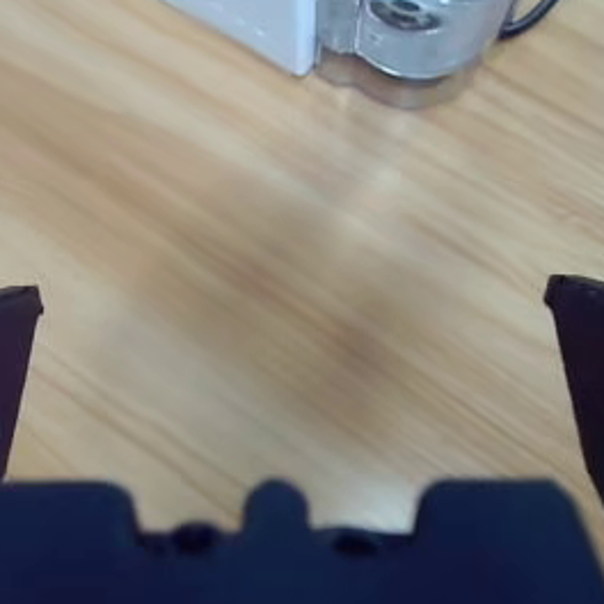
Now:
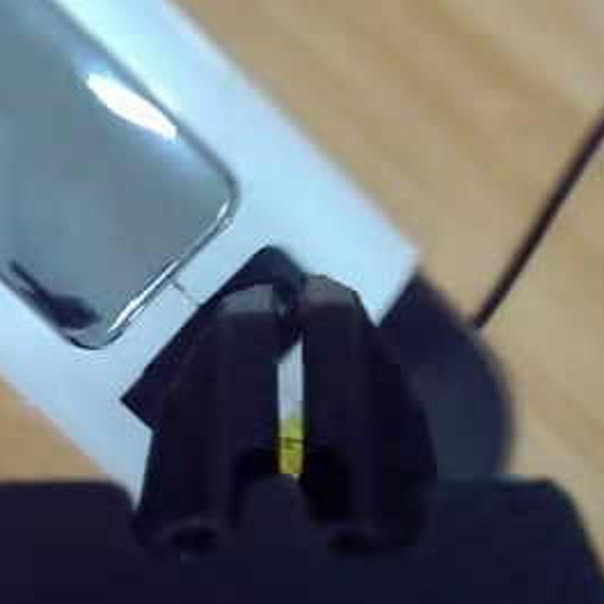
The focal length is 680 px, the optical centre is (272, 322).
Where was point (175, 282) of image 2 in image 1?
out of view
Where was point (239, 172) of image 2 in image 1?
out of view
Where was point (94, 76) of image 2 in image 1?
out of view
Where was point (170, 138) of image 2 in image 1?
out of view
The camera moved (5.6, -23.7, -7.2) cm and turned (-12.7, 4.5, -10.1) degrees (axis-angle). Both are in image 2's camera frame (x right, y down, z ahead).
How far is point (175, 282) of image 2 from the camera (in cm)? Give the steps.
In image 1: out of view, so can't triangulate
Depth ≈ 14.3 cm
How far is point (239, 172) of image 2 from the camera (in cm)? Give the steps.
In image 1: out of view, so can't triangulate
Depth ≈ 14.8 cm
